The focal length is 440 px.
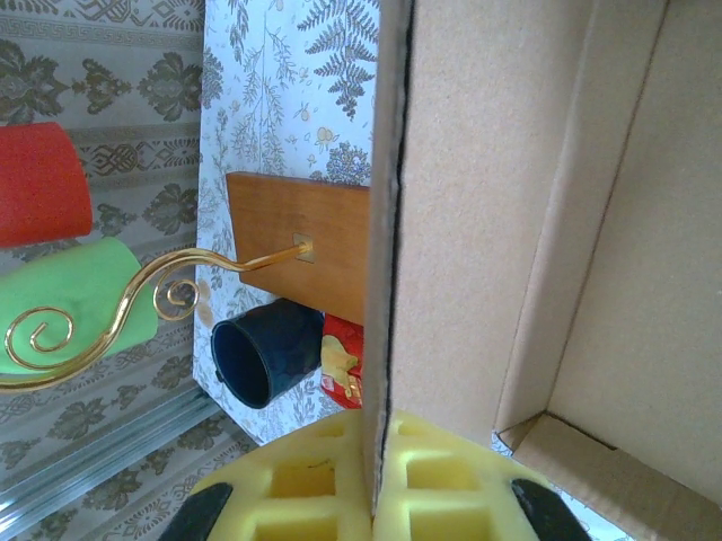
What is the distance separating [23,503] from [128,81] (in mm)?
528

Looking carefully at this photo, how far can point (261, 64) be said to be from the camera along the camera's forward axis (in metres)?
0.39

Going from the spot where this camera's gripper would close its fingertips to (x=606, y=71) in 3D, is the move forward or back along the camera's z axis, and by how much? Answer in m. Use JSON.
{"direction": "forward", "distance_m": 0.101}

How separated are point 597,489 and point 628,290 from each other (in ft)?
0.39

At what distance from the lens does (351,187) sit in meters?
0.35

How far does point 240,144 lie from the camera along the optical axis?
443mm

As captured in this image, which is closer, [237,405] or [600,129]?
[600,129]

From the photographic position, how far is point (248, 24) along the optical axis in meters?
0.39

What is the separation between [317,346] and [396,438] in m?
0.36

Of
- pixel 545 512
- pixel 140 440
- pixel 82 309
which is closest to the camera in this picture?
pixel 545 512

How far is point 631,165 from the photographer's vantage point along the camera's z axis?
23.0 cm

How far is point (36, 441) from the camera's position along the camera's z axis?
540mm

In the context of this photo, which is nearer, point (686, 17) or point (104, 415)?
point (686, 17)

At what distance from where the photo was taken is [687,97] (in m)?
0.21

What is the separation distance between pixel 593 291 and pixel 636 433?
8.9 centimetres

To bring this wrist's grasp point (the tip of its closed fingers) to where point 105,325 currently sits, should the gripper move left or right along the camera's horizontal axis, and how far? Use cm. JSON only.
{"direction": "left", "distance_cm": 17.1}

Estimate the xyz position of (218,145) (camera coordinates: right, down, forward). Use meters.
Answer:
(-0.156, -0.134, 0.467)

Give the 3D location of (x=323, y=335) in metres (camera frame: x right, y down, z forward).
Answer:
(-0.040, 0.061, 0.418)

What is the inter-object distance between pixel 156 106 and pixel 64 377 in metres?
0.29

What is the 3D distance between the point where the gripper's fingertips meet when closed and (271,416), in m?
0.52

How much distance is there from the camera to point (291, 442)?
0.249ft

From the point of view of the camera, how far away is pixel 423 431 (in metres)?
0.08

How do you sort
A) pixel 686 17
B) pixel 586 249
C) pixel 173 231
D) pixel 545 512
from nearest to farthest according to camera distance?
pixel 545 512, pixel 686 17, pixel 586 249, pixel 173 231

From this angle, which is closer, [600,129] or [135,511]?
[600,129]

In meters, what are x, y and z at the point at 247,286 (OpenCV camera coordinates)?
(-0.137, 0.018, 0.514)

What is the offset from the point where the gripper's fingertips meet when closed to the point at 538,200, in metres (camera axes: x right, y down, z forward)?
(0.075, -0.066, 0.100)

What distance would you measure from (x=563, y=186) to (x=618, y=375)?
5.10 inches
